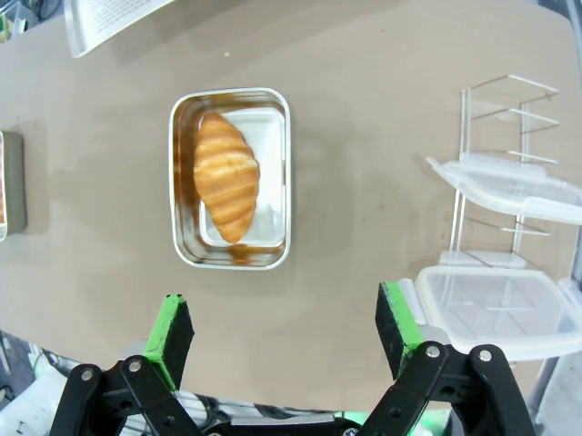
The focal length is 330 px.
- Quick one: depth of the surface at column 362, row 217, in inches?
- I'd say 14.7in.
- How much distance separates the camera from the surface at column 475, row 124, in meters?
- Roughly 0.339m.
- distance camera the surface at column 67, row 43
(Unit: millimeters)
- 372mm or so.
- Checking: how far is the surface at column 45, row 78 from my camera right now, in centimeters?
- It's roughly 38.7cm from the lens.
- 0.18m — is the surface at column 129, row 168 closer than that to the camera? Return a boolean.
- False
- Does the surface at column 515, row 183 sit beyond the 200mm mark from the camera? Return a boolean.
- True
